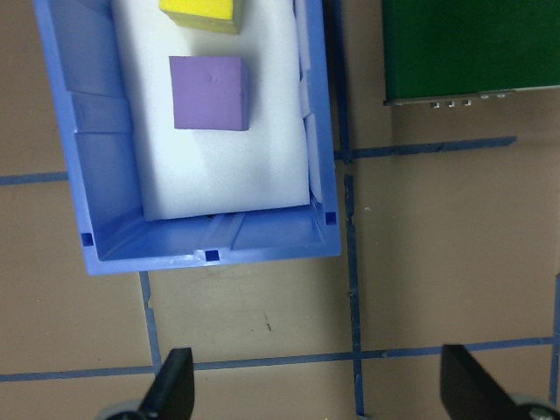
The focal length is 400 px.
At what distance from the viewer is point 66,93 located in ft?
0.969

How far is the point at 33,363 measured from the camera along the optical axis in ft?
1.604

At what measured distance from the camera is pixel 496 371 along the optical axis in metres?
0.484

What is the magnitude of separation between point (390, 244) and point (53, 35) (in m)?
0.368

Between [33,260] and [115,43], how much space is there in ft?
0.863

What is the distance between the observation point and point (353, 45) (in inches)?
16.33

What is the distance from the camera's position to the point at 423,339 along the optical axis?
477 mm

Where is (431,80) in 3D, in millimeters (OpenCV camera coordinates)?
(130, -114, 354)

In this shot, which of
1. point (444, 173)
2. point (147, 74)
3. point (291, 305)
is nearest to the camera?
point (147, 74)

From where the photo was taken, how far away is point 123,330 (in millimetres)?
479

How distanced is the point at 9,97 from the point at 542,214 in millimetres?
593

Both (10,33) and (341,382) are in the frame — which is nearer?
(10,33)

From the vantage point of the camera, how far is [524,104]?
424mm

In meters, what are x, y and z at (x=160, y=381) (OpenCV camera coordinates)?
(-0.036, 0.050, 0.119)

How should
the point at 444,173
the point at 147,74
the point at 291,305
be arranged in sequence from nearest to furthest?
the point at 147,74, the point at 444,173, the point at 291,305

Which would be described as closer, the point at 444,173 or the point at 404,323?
the point at 444,173

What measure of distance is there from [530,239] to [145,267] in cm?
40.8

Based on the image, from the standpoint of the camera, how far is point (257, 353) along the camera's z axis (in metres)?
0.483

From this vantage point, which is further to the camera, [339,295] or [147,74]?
[339,295]

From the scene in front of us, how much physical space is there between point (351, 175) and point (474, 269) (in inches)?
7.03

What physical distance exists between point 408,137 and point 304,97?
0.140 m

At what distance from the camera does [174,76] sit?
33.7 cm

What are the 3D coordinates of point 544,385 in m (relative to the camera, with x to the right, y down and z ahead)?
(0.316, 0.212, 0.487)
